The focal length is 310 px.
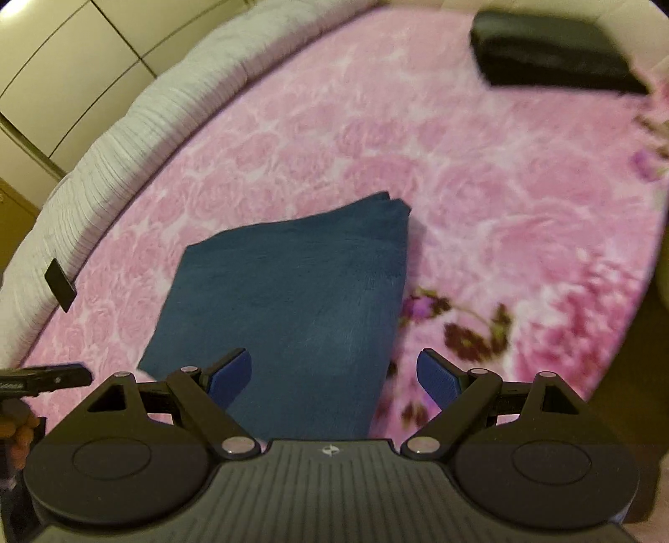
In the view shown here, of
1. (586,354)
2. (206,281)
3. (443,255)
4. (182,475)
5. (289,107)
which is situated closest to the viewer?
(182,475)

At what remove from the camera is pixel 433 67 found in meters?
0.410

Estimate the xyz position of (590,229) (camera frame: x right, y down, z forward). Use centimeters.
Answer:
(25.7, -5.2, 22.1)

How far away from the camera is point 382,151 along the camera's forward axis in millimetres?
385

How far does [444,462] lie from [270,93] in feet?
2.450

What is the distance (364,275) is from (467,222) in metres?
0.121

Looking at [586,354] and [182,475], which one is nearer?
[182,475]

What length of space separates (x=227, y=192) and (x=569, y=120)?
21.32 inches

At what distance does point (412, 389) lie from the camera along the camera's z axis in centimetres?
24.7

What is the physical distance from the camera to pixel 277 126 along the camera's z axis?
1.733 ft

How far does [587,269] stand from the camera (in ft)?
0.693

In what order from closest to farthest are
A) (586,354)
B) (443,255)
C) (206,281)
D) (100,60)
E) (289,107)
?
(586,354), (443,255), (206,281), (289,107), (100,60)

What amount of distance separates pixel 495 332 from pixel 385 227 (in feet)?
0.486

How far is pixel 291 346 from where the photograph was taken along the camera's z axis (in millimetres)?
305

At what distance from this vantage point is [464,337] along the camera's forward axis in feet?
0.804

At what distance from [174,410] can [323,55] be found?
2.535ft

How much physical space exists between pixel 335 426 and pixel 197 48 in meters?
1.140

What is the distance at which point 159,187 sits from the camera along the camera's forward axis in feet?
2.196

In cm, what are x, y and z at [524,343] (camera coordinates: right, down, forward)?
(16.4, 5.0, 21.8)

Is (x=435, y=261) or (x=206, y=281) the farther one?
(x=206, y=281)

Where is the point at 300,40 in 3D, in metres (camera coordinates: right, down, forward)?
(-0.068, -0.656, 0.658)

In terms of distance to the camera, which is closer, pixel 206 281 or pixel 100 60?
pixel 206 281

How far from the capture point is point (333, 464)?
53 mm
